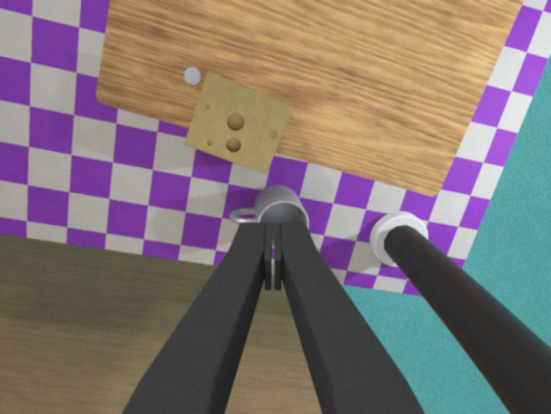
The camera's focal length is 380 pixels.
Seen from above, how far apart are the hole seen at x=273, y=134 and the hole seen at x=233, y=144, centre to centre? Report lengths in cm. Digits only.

5.0

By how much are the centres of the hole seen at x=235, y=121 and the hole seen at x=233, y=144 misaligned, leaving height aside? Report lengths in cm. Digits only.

2.8

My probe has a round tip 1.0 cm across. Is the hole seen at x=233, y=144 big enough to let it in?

yes

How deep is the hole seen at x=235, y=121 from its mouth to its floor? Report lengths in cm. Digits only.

1.9

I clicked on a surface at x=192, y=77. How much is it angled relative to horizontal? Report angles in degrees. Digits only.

0

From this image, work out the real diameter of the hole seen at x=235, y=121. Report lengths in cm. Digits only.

2.1

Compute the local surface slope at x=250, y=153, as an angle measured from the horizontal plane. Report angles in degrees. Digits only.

0

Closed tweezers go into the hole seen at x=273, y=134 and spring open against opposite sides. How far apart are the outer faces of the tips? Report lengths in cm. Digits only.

1.1

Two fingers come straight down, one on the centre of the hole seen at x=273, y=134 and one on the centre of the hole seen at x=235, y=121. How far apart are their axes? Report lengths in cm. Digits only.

4.8

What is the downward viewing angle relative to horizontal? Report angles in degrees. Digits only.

70

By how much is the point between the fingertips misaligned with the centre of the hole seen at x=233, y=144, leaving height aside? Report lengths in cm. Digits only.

2.7

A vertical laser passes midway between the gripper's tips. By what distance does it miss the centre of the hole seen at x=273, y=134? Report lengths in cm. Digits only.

3.5

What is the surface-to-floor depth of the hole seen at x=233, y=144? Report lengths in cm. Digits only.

1.7

